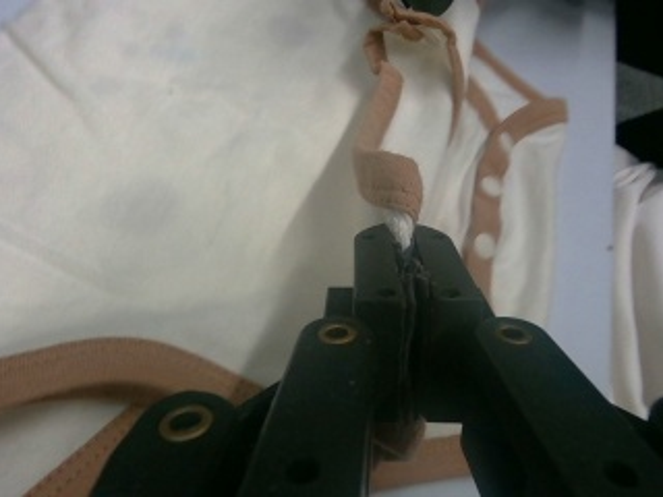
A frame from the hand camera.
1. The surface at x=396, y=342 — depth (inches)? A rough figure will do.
Close to 3 inches.
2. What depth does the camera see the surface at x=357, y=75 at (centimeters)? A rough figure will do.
Roughly 20 centimeters from the viewpoint.
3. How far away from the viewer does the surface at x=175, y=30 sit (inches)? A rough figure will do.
Approximately 8 inches.
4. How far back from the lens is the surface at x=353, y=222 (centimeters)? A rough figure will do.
Around 16 centimeters.
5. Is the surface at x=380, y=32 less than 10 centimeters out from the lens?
No.
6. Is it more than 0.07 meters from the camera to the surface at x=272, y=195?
Yes.
